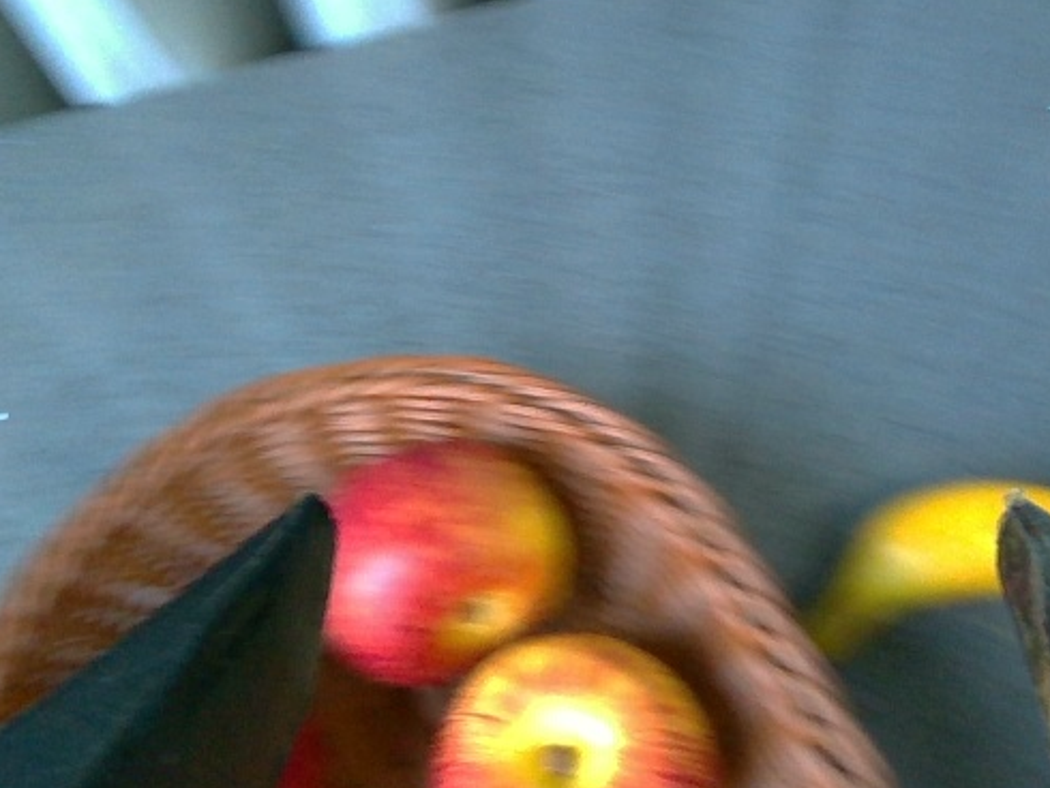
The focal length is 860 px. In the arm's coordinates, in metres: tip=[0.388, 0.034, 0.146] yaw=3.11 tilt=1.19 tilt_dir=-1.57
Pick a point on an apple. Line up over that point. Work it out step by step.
Apple: at (575, 741)
Going straight down, the gripper lands at: (637, 772)
Offset right in the picture: about -0.015 m
Offset up in the picture: about 0.008 m
Picture right, in the arm's axes = (cos(yaw), sin(yaw)) = (cos(3.11), sin(3.11)) = (-1.000, 0.032)
Picture up, in the arm's axes = (-sin(yaw), cos(yaw)) = (-0.032, -1.000)
Move = offset right * picture right + offset up * picture up = -0.015 * (-1.000, 0.032) + 0.008 * (-0.032, -1.000) = (0.015, -0.008) m
New position = tip + move = (0.388, 0.034) + (0.015, -0.008) = (0.403, 0.026) m
Length of the move = sqrt(0.015^2 + (-0.008)^2) = 0.017 m
Lined up before moving (within 0.02 m)? 0.017 < 0.02, so yes
